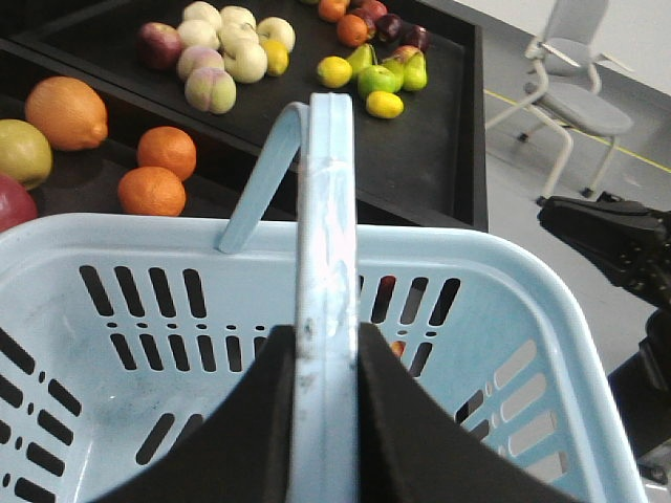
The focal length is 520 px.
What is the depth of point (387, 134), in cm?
101.7
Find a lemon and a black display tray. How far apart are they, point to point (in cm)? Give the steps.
Lemon: at (333, 68), depth ≈ 105.9 cm
Black display tray: at (420, 161), depth ≈ 97.6 cm
Gap in the image plane ≈ 25.5 cm
Depth gap = 105.9 - 97.6 = 8.3 cm
Total distance = √(gap in the image plane² + depth gap²) = √(25.5² + 8.3²) = 26.8 cm
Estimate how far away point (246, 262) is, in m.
0.26
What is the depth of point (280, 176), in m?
0.20
